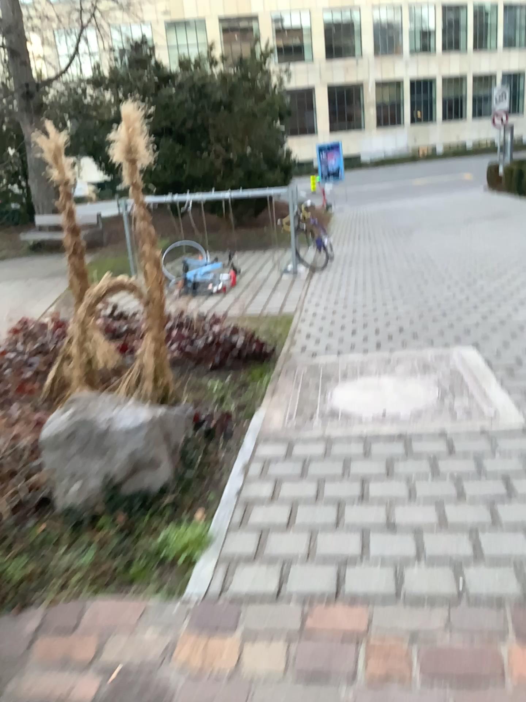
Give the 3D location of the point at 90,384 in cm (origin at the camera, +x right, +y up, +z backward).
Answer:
(-113, -27, -388)

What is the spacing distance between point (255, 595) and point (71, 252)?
101 inches

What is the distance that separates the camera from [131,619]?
198cm

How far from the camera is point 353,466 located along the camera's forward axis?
2801 mm

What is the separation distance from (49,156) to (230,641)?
10.3 feet

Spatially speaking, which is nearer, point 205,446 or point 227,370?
point 205,446

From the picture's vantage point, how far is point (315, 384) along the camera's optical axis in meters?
3.96

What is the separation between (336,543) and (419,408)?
4.46ft

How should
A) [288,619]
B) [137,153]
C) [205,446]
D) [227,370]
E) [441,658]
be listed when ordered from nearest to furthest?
[441,658] < [288,619] < [205,446] < [137,153] < [227,370]

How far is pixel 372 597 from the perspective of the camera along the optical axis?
1.98 meters

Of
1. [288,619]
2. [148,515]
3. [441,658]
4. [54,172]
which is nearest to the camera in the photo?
[441,658]

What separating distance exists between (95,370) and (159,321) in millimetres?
744

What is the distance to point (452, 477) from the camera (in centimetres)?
260

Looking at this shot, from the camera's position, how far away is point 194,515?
2.50 metres

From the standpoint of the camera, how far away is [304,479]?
106 inches

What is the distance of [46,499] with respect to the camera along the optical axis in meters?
2.68

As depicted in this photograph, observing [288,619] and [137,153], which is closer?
[288,619]

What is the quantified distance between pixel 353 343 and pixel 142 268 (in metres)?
2.00

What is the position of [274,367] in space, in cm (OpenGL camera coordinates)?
(9, -18, -432)

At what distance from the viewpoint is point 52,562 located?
228 centimetres

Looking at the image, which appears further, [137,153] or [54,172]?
[54,172]

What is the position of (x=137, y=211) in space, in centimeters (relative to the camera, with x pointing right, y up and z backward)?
(-71, 75, -332)

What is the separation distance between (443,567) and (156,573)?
1039mm
